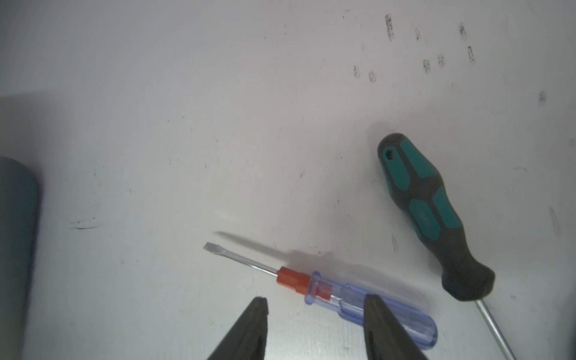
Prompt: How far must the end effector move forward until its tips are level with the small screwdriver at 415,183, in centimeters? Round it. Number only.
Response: 4

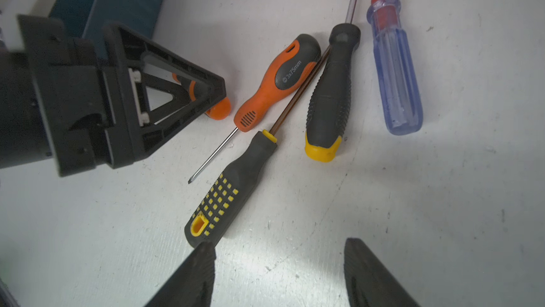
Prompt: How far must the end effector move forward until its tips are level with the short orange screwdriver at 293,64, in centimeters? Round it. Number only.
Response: 9

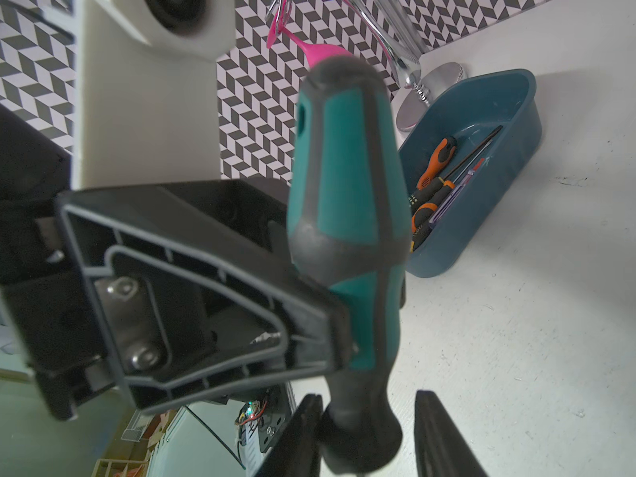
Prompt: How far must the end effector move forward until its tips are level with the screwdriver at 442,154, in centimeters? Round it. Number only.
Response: 32

